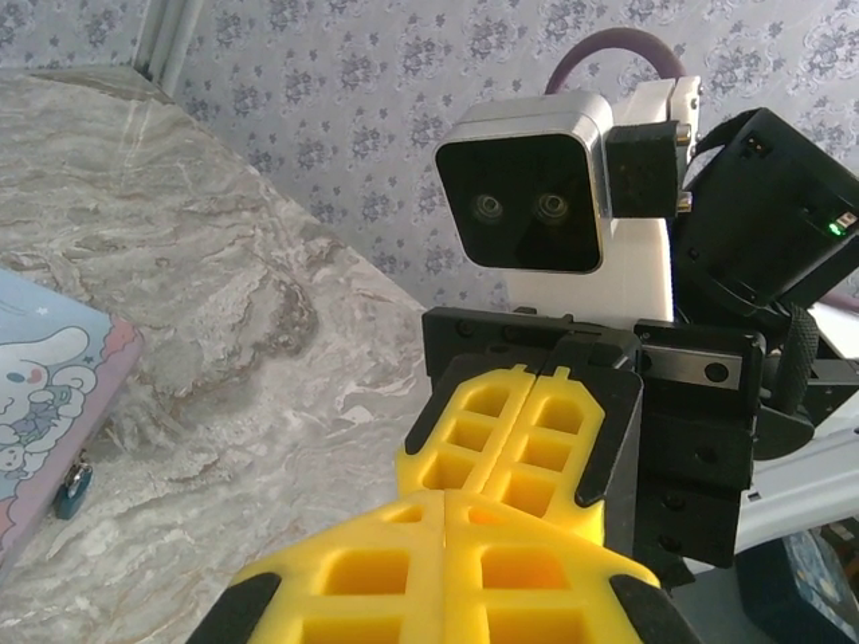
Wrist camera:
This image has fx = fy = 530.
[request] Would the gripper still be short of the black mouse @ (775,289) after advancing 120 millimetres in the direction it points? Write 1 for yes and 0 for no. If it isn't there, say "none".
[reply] none
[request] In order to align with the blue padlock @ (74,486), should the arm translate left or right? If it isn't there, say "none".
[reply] Left.
